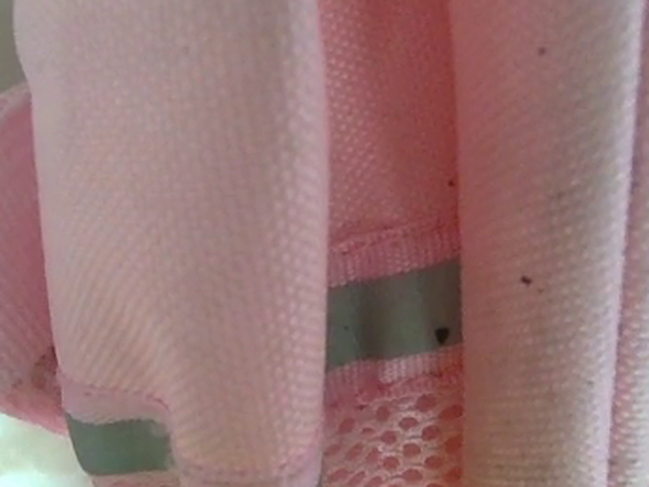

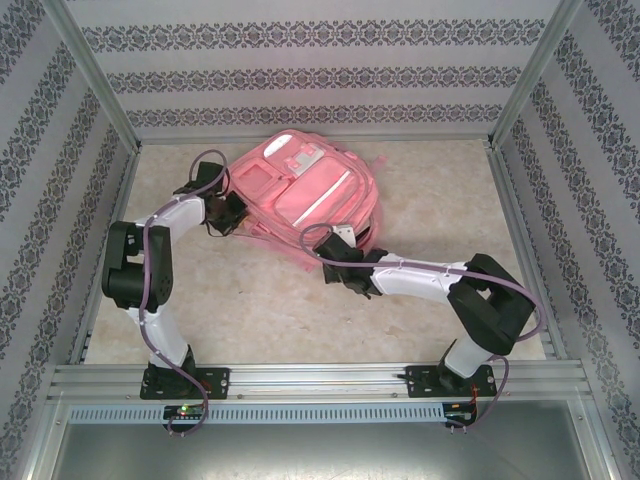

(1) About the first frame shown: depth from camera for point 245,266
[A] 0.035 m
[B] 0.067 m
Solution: B
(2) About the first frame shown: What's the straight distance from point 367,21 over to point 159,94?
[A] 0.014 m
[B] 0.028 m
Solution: B
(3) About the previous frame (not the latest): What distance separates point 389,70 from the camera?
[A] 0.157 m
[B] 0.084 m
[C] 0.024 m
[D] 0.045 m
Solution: B
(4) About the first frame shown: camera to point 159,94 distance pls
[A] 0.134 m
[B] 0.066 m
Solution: B
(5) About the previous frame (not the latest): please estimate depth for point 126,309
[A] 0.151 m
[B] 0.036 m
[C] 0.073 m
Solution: C
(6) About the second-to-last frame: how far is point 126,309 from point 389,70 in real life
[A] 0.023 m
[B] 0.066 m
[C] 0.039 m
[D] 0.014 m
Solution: C
